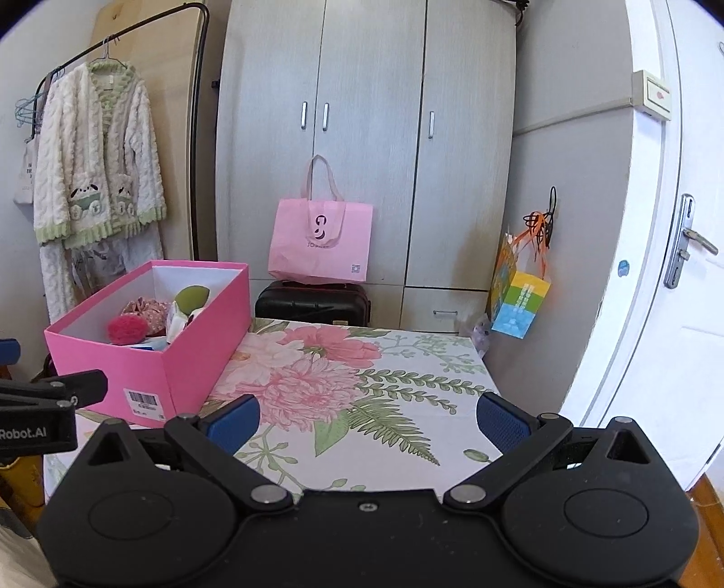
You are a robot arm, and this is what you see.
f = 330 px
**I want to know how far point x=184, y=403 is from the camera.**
I'd estimate 32.2 cm.

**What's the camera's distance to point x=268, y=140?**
Somewhere near 98.8 cm.

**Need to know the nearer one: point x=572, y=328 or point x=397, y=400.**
Point x=397, y=400 is nearer.

